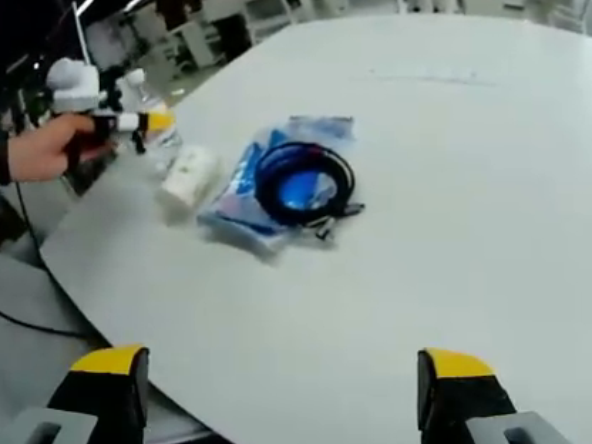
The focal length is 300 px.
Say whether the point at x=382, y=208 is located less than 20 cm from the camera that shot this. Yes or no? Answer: no
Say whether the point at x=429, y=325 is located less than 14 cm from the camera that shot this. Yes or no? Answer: no
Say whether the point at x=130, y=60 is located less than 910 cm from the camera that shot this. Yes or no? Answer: yes
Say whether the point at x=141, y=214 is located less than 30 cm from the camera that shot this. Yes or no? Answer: no
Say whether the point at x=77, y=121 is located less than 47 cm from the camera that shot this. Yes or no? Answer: yes
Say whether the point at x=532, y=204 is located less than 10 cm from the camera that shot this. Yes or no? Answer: no
